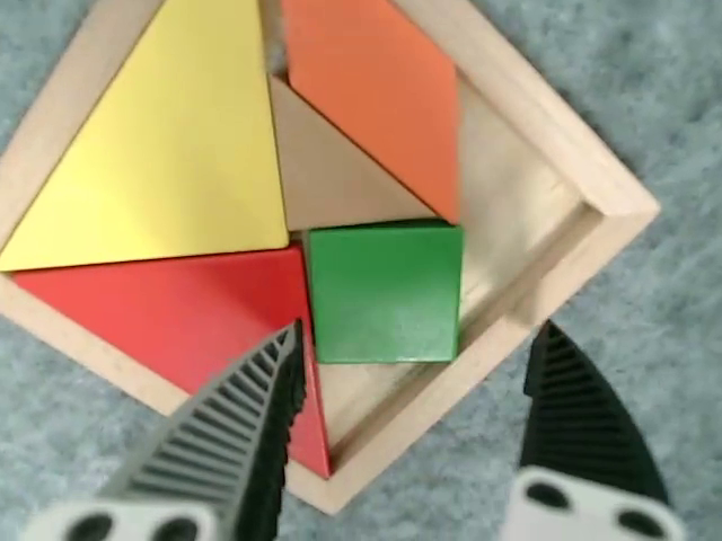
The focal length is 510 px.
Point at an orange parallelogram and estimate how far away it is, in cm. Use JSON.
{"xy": [377, 91], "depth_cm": 10.9}
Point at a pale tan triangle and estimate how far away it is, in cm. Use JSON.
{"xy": [333, 175], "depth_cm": 11.5}
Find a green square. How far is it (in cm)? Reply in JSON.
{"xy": [385, 293], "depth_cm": 12.3}
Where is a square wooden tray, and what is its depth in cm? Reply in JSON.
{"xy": [598, 203], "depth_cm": 11.8}
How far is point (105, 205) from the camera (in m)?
0.116
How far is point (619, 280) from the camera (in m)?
0.135
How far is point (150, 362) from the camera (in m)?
0.131
